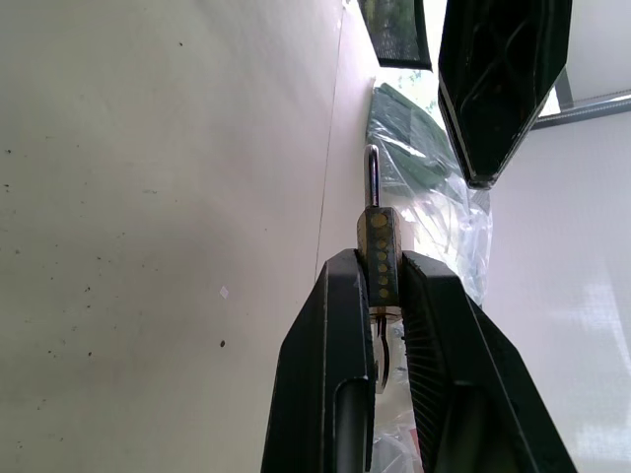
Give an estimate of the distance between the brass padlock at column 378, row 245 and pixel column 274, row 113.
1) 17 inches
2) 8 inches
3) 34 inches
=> 2
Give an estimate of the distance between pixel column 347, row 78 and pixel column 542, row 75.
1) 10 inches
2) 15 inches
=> 2
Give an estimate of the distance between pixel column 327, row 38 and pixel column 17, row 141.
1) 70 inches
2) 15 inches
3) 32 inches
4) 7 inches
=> 2
